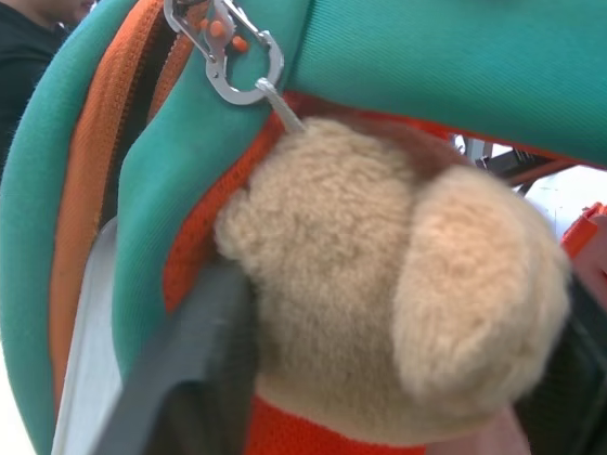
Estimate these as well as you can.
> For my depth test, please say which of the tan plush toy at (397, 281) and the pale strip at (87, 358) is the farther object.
the pale strip
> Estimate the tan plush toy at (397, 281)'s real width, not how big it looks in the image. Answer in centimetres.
about 6.0 cm
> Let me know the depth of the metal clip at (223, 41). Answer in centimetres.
about 8.3 cm
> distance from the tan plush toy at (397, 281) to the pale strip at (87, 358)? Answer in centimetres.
about 7.6 cm
